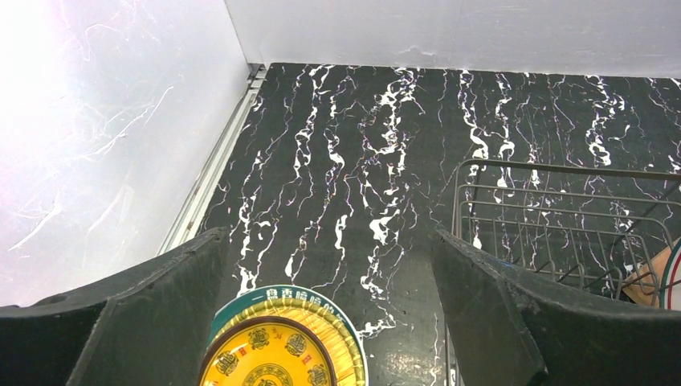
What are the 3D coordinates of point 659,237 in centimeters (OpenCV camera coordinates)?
(40.4, 5.1, 42.5)

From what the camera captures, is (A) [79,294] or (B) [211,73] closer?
(A) [79,294]

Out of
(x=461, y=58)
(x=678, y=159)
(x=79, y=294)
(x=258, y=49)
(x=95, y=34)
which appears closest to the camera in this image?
(x=79, y=294)

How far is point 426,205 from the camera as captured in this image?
484 mm

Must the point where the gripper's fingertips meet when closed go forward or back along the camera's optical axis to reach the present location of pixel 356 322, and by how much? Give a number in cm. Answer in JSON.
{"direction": "forward", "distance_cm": 25.8}

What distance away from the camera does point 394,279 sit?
43.1 cm

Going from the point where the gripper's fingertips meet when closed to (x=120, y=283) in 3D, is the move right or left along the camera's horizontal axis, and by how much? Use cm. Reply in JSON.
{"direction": "left", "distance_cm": 5.1}

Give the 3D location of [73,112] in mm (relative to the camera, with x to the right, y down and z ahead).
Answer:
(-283, -91, 372)

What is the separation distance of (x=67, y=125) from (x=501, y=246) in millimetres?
523

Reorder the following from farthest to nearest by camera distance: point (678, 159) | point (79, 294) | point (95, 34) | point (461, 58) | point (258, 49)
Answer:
point (258, 49), point (461, 58), point (678, 159), point (95, 34), point (79, 294)

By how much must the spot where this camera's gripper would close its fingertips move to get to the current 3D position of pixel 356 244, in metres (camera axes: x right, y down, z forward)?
(0.033, 0.046, 0.312)

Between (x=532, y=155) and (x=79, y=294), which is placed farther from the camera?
(x=532, y=155)

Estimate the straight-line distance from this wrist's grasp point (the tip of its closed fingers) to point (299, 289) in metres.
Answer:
0.28

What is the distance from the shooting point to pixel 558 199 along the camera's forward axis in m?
0.47

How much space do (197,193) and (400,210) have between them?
32.4cm

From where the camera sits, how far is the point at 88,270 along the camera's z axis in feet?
1.37

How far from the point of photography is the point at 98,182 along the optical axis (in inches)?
16.29

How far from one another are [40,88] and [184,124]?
0.23m

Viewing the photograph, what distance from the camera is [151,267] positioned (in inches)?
3.88

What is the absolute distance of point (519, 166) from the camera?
0.38 m

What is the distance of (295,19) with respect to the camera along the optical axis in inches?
24.65

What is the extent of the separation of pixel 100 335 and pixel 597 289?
1.611 feet

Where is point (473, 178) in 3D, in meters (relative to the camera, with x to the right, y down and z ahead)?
(0.201, -0.025, 0.501)

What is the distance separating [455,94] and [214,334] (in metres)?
0.52

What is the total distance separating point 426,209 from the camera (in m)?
0.48

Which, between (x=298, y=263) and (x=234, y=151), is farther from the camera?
(x=234, y=151)

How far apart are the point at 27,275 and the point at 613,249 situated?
0.66 meters
